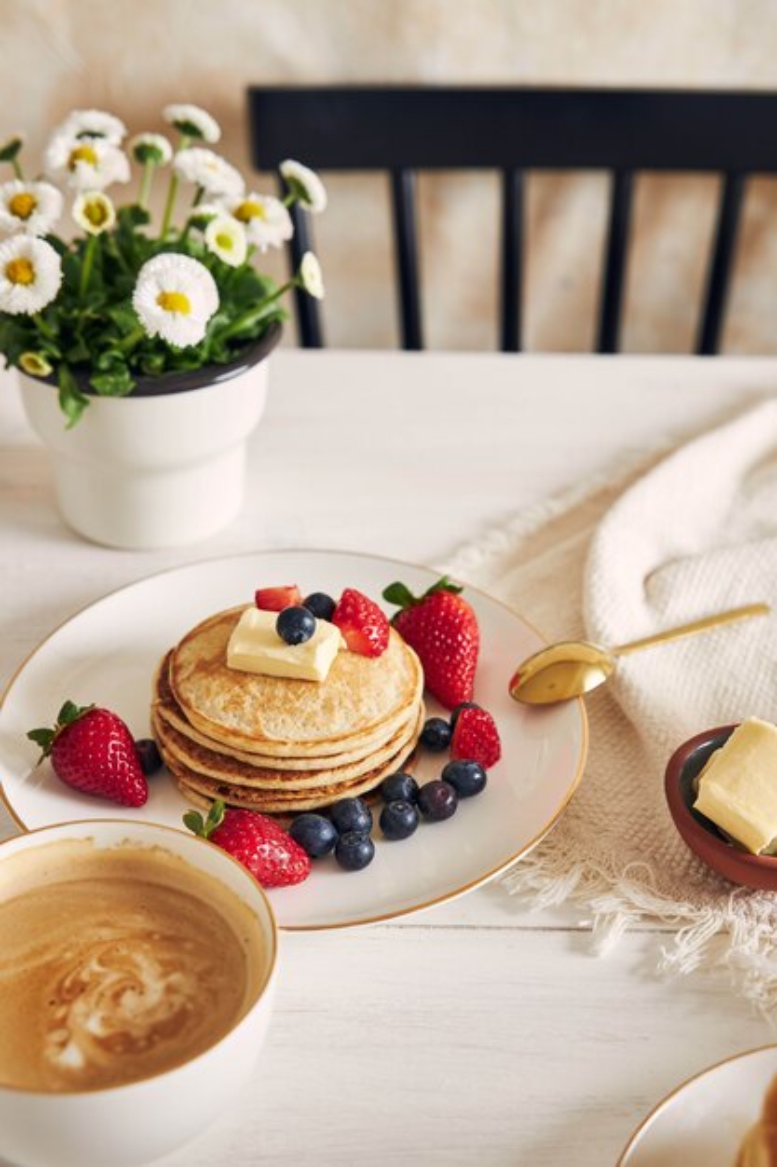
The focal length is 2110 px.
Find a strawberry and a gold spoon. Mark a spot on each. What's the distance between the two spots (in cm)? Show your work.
Strawberry: pixel (440, 636), depth ≈ 92.4 cm
Gold spoon: pixel (597, 660), depth ≈ 93.2 cm
Gap across the image ≈ 7.0 cm
Depth gap = 93.2 - 92.4 = 0.8 cm
Straight-line distance = sqrt(gap across the image^2 + depth gap^2) = sqrt(7.0^2 + 0.8^2) = 7.0 cm
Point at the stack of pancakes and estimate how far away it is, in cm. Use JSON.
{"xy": [282, 724], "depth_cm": 85.8}
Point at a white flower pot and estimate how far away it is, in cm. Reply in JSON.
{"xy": [155, 452], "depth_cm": 99.0}
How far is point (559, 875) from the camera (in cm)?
85.2
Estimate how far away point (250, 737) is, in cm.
85.3
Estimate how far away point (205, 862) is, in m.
0.745
